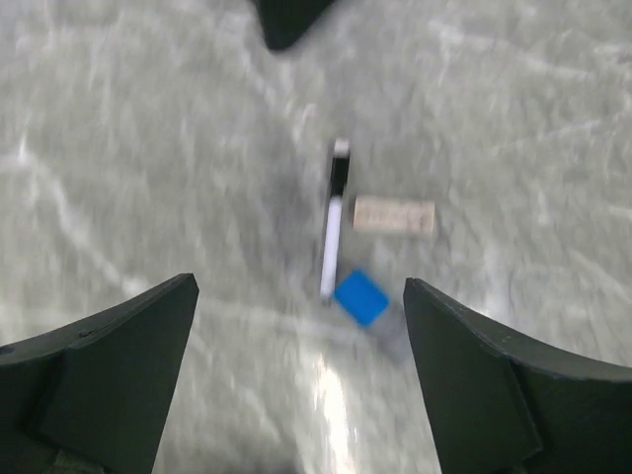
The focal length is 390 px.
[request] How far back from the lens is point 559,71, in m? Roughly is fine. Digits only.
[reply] 0.27
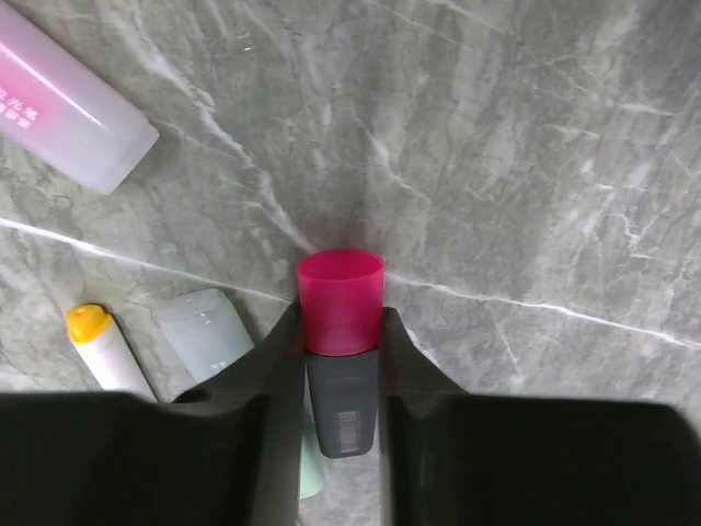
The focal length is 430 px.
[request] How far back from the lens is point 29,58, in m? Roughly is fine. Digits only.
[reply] 0.09
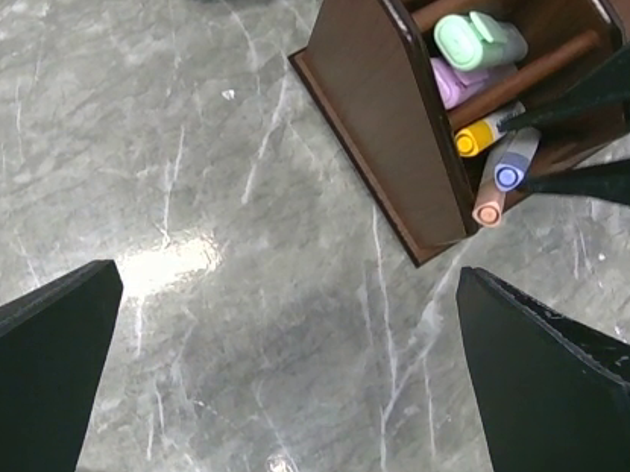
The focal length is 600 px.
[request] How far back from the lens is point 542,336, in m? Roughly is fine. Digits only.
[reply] 0.10
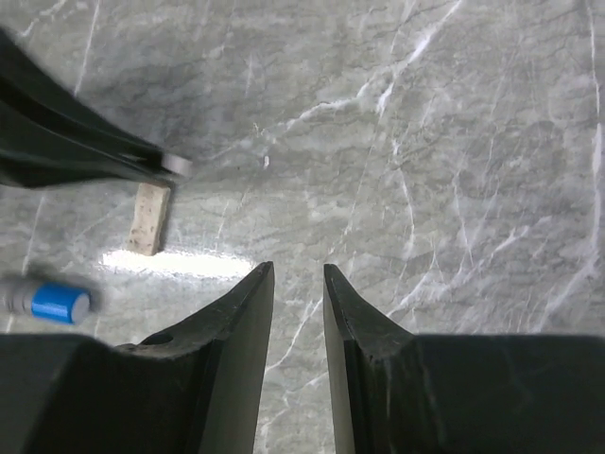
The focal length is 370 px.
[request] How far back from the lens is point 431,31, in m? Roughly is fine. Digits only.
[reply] 0.24
